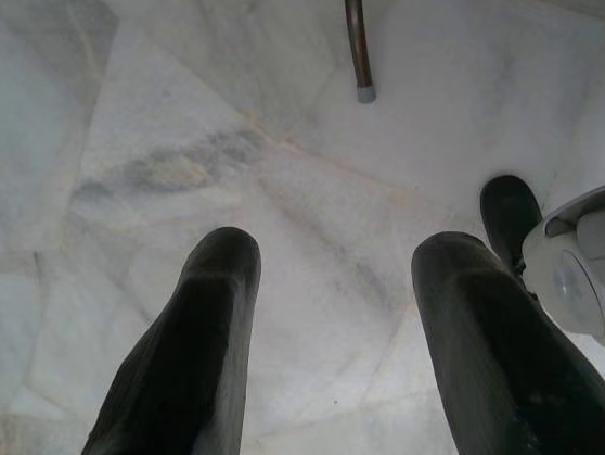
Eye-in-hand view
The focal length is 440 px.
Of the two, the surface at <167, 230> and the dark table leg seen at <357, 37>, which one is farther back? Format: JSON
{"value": "surface at <167, 230>"}
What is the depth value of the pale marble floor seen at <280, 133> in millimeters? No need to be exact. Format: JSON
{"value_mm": 663}
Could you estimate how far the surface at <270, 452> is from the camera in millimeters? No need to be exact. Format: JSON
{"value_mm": 722}
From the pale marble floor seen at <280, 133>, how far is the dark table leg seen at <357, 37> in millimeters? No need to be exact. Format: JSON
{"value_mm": 177}
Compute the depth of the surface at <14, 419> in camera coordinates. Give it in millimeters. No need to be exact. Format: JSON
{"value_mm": 868}
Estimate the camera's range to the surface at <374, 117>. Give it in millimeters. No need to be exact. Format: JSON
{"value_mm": 627}
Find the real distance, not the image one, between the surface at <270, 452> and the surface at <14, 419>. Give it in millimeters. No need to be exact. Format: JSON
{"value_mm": 524}
